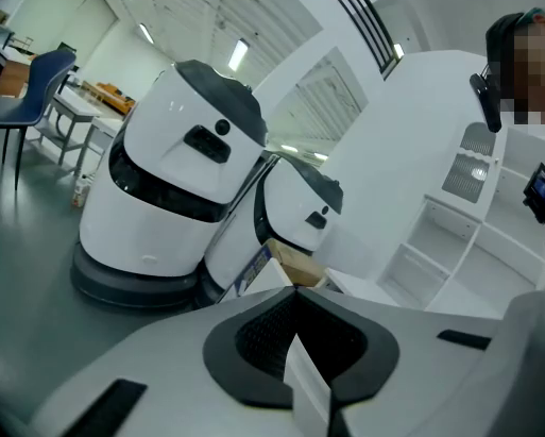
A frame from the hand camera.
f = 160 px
> How far is the spot at <294, 255> located from the spot at <302, 183> (centimetres)? No need to be exact. Spell it out.
thirty-five centimetres
> How far is the spot at <431, 207> located from the spot at <206, 169> (centimetres)? No need to be exact. Spell it out.
ninety-seven centimetres
> How far is the spot at <181, 286> located from the spot at <438, 261> (centimetres)? No need to be exact. Spell it out.
one hundred twenty-seven centimetres
> How much distance separates the camera from the spot at <181, 286> (centimetres)? No need to be exact. Spell it out.
seventy centimetres
